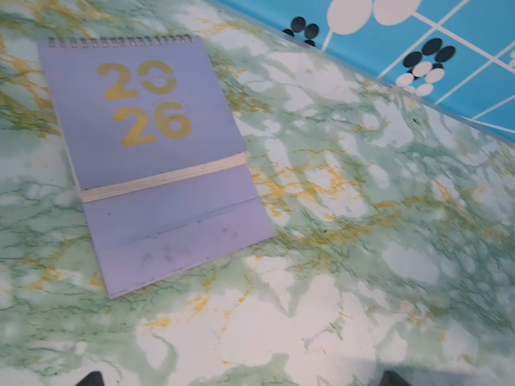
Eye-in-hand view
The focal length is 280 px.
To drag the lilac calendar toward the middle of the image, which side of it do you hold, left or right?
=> right
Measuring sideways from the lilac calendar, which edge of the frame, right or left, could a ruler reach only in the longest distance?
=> right
